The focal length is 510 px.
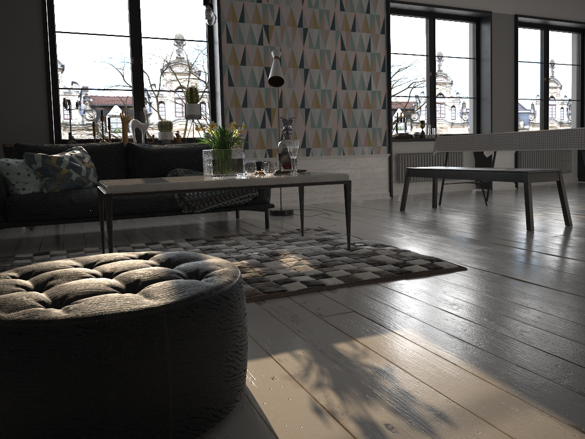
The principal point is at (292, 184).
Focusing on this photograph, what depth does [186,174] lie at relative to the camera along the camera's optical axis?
169 inches

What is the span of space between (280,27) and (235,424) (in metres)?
5.46

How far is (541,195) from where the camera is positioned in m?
6.64

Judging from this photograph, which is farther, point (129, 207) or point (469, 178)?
point (469, 178)

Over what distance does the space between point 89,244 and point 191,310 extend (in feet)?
9.95

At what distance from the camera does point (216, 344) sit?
3.81 ft

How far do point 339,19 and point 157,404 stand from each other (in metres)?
6.00

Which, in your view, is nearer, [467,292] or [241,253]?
[467,292]

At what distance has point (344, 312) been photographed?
6.69 feet

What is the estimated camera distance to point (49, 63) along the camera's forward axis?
5064 mm

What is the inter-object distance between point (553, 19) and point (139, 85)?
637cm

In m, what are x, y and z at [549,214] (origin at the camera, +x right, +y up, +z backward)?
(2.44, -0.28, -4.79)

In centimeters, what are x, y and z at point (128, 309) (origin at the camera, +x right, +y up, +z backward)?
(-34, -26, -104)

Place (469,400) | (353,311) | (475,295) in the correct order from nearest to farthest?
(469,400) < (353,311) < (475,295)

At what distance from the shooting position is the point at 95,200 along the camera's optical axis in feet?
12.3

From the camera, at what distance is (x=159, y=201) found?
3919mm

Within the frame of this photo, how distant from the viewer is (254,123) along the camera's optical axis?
19.7 feet

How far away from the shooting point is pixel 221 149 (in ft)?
10.2

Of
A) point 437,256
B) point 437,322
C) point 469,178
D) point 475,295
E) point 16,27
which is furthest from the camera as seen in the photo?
point 16,27

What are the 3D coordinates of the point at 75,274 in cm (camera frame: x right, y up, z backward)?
(-57, -23, -133)

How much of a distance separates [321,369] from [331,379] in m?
0.07

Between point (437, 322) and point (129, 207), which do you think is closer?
point (437, 322)

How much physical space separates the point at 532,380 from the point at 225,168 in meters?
2.13
